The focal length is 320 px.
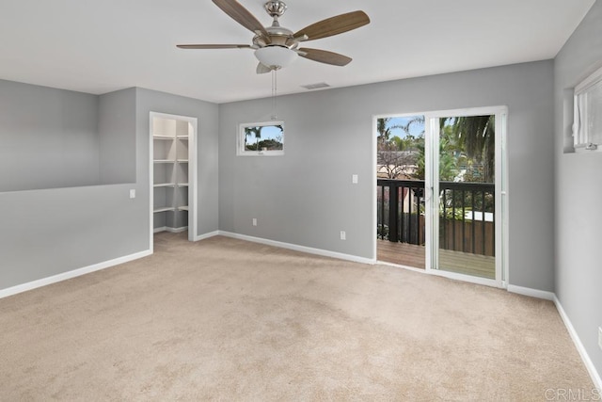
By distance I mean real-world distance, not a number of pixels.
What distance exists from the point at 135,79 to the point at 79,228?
6.63ft

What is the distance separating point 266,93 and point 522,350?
4.42 m

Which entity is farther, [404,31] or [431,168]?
[431,168]

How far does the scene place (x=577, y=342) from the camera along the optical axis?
2.42m

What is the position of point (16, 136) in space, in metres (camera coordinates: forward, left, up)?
(4.32, 3.84, 0.88)

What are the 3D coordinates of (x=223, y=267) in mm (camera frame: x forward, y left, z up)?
(4266, 1035, -891)

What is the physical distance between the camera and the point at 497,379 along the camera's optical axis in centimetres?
207

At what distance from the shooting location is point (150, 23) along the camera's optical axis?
2453 mm

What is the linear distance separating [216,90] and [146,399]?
407 cm

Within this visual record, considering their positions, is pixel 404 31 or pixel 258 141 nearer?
pixel 404 31

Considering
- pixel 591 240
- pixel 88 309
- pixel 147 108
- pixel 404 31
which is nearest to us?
pixel 591 240

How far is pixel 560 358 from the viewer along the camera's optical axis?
2293mm

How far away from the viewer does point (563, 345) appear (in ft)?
8.01

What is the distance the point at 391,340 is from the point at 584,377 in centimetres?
121

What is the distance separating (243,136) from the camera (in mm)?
5730

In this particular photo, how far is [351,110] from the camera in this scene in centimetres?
446

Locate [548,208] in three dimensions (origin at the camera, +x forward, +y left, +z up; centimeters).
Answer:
(325, -252, -8)

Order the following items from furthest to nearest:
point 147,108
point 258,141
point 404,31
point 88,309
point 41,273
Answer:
point 258,141, point 147,108, point 41,273, point 88,309, point 404,31

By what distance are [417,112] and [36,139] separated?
5218mm

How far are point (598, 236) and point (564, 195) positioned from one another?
0.93 m

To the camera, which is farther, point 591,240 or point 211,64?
point 211,64

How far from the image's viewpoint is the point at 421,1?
211 cm

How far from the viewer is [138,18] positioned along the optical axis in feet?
7.79
